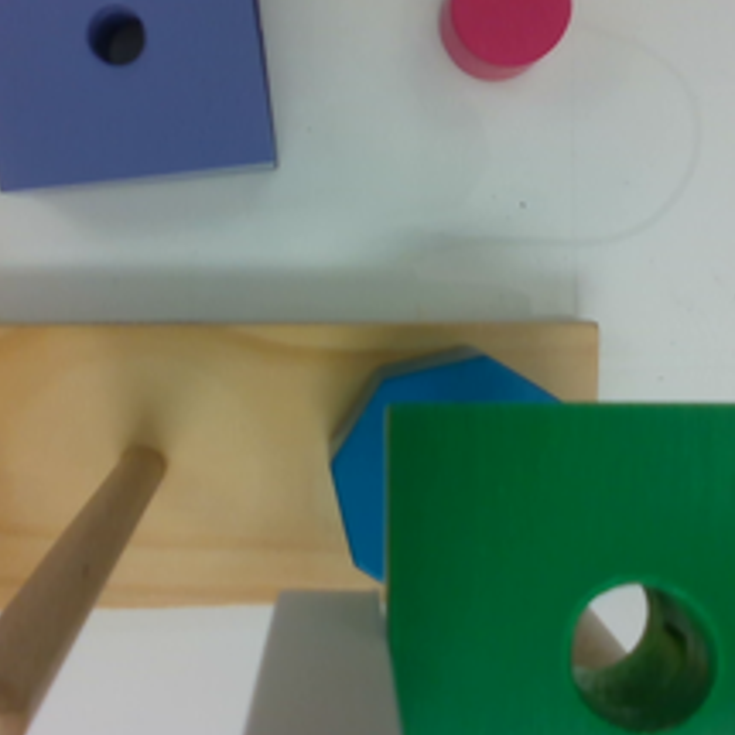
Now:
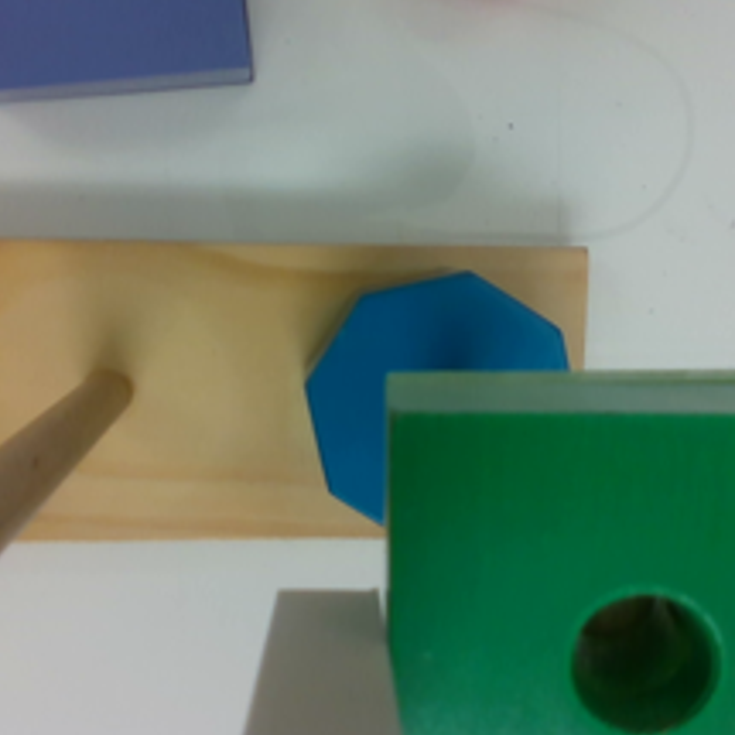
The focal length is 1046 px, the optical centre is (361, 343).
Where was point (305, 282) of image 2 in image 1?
[329, 360]
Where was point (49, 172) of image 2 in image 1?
[85, 257]
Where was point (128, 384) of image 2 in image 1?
[162, 460]
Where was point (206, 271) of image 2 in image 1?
[235, 352]
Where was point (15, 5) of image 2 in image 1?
[53, 108]
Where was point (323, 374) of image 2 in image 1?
[347, 451]
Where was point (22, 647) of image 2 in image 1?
[63, 706]
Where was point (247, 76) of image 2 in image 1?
[272, 165]
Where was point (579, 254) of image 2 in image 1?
[589, 329]
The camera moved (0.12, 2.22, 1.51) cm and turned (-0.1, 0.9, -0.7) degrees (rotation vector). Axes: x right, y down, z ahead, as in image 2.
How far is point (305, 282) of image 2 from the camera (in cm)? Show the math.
In image 1: (329, 360)
Lens distortion: small
Without the rotation = (329, 360) rotated by (0.1, -0.9, 0.7) degrees = (312, 358)
Shift in y = 358 - 282 = 76 px
Pixels from centre = 358 - 343 = 15 px
Depth = (focal length * move down - pixels from centre * move ahead) / shift = (1046 * 2.22 - 15 * 1.51) / 76 = (2322.12 - 22.65) / 76 = 2299.47 / 76 = 30.3 cm
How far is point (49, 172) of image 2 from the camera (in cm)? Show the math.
In image 1: (85, 257)
Lens distortion: small
Without the rotation = (85, 257) rotated by (0.1, -0.9, 0.7) degrees = (68, 251)
Shift in y = 251 - 172 = 79 px
Pixels from centre = 251 - 343 = -92 px
Depth = (focal length * move down - pixels from centre * move ahead) / shift = (1046 * 2.22 - (-92) * 1.51) / 79 = (2322.12 - (-138.92)) / 79 = 2461.04 / 79 = 31.2 cm
